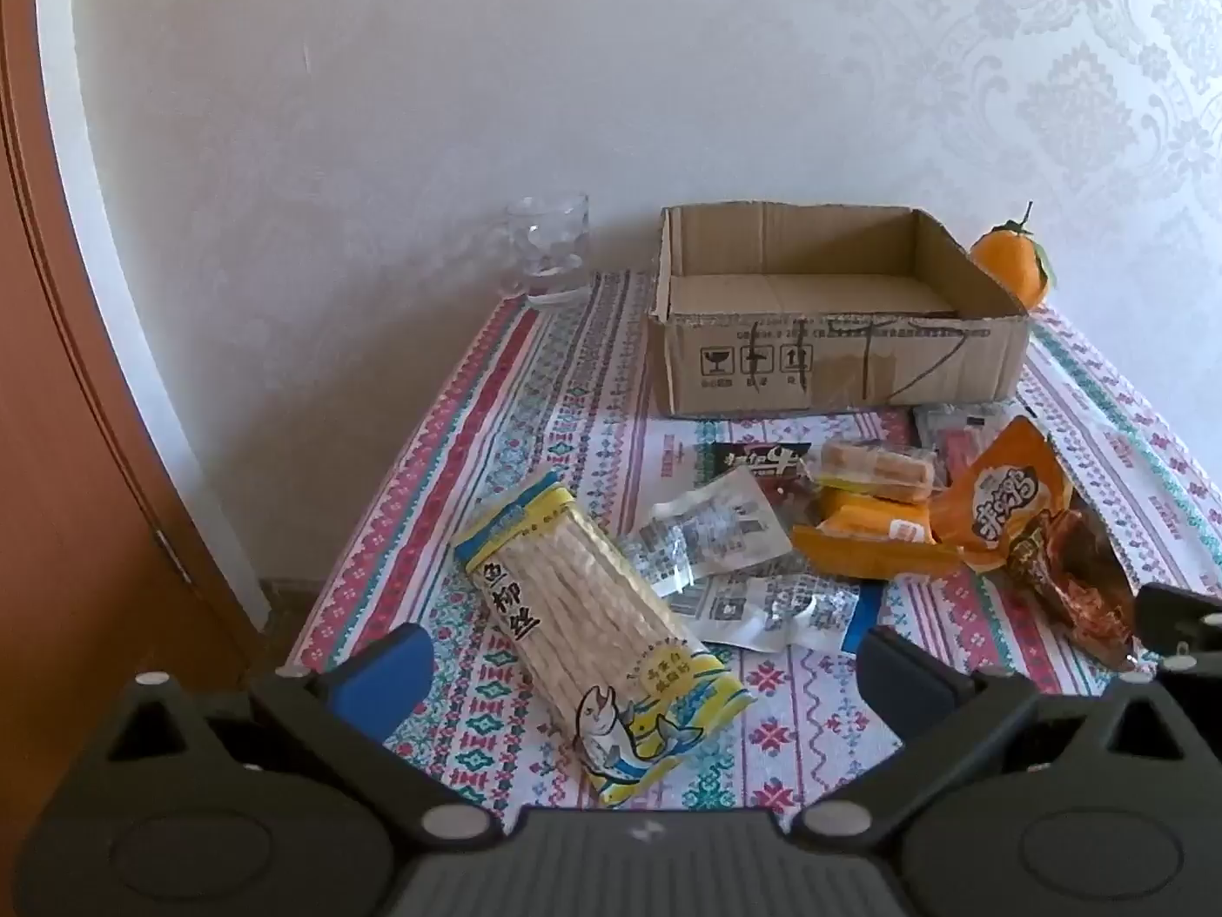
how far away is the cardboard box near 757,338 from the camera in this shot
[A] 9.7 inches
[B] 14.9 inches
B
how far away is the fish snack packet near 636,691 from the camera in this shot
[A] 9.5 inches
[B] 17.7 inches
A
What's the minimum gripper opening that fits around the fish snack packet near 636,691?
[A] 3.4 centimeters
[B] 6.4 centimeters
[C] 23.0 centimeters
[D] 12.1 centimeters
B
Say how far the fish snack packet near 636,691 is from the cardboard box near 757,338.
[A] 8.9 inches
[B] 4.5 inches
A
